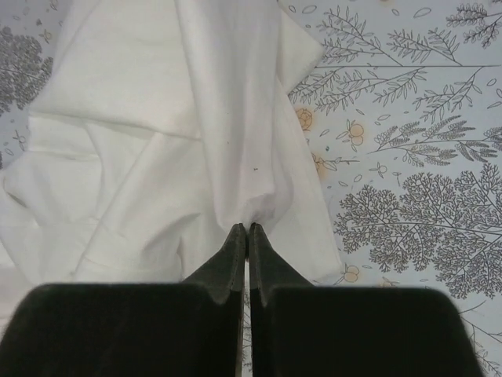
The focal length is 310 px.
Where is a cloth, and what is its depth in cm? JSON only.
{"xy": [168, 141], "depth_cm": 22.8}
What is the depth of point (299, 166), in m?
0.25
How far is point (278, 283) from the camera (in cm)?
7.8
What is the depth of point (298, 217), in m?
0.26
